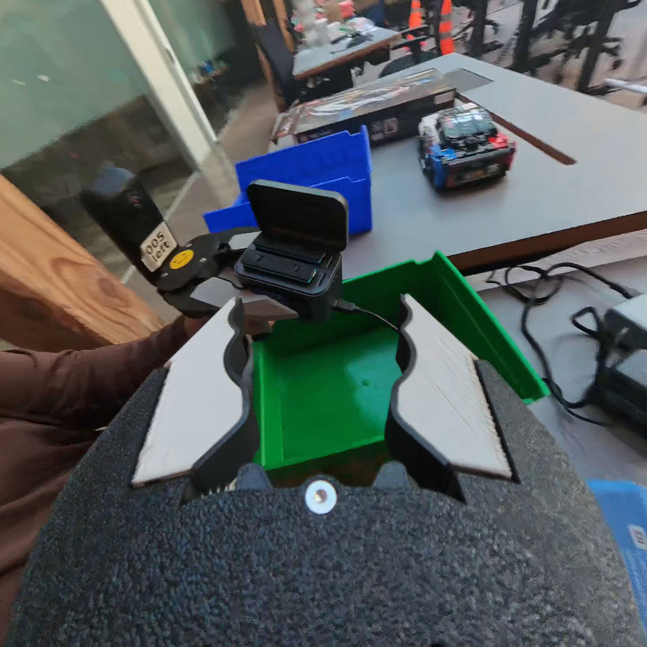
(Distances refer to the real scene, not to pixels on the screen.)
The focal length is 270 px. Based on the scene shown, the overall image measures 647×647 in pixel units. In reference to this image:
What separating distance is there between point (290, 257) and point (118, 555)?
18.1 cm

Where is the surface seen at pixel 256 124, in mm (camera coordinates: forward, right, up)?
(4641, -1144, 3402)

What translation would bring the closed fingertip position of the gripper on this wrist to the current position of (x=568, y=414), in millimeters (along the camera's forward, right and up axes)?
(143, 267, -114)

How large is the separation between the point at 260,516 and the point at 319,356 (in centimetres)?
38.1

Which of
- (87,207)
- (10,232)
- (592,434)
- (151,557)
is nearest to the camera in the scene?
(151,557)

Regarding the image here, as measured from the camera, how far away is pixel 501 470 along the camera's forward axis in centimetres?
6.0

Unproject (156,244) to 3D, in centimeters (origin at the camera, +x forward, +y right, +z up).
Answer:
(25.1, -15.4, 7.3)

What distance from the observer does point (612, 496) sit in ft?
0.452

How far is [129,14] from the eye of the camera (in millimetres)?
3117

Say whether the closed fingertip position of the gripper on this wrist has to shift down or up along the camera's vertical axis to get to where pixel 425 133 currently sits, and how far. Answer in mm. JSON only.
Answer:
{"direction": "up", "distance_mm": 382}

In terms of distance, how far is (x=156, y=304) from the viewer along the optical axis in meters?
1.918

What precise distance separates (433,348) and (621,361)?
302mm

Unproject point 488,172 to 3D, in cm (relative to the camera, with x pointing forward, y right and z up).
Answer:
(45.1, 27.5, 25.2)

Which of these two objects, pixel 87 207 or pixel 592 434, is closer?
pixel 87 207

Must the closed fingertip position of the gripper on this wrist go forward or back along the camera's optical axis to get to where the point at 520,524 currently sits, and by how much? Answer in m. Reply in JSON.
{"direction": "back", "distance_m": 0.101}

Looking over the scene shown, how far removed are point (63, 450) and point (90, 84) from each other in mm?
4167

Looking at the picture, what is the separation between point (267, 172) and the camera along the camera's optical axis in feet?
1.918

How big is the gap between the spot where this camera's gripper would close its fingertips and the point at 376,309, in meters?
0.268

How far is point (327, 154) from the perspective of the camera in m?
0.555

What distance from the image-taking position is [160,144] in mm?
3543

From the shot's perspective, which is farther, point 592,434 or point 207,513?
point 592,434

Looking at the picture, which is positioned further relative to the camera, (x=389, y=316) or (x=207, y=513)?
(x=389, y=316)

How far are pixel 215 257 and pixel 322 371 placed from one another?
22.8 cm

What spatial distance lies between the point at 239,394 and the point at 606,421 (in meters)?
0.388

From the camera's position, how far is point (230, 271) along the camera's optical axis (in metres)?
0.271

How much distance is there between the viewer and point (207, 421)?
7.0cm

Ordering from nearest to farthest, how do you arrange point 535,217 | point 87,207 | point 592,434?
point 87,207, point 592,434, point 535,217
